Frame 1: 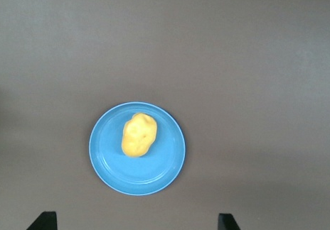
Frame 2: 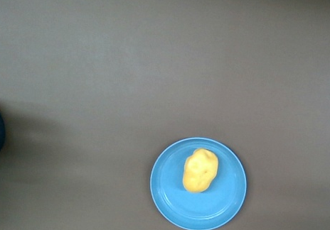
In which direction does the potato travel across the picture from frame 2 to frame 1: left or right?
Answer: left
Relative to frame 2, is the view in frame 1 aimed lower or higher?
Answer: lower
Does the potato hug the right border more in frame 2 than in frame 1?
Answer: yes
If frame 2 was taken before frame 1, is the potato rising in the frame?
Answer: yes
